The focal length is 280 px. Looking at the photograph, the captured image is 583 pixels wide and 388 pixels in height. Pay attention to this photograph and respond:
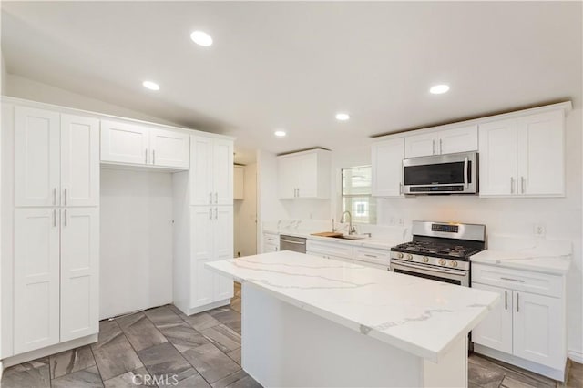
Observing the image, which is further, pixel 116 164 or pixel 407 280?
pixel 116 164

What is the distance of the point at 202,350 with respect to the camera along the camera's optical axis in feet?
8.96

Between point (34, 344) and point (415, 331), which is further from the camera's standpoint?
point (34, 344)

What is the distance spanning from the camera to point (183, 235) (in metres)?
3.67

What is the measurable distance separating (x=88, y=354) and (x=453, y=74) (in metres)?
4.06

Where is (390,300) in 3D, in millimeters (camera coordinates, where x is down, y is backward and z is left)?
(551, -1448, -513)

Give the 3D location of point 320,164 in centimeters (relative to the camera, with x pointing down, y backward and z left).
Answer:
(-47, -447, -46)

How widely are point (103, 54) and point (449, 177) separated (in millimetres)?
3524

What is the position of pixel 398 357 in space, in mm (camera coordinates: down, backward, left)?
(776, -1324, -508)

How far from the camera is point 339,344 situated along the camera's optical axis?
5.28 feet

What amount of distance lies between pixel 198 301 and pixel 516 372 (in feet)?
10.9

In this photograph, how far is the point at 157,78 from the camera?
278 centimetres

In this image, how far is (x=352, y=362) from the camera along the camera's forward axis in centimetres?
154

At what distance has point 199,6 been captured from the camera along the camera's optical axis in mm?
1740

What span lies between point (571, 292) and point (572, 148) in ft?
4.34

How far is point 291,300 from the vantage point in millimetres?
1494

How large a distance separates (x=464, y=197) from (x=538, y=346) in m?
1.52

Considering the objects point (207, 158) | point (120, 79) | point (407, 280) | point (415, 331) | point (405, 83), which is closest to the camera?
point (415, 331)

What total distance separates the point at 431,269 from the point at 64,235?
361cm

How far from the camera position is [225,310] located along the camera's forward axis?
148 inches

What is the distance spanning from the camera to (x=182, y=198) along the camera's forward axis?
12.1 feet

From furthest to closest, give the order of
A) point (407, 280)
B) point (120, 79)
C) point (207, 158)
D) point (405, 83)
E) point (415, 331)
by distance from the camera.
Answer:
point (207, 158) → point (120, 79) → point (405, 83) → point (407, 280) → point (415, 331)

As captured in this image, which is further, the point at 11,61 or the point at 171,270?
the point at 171,270
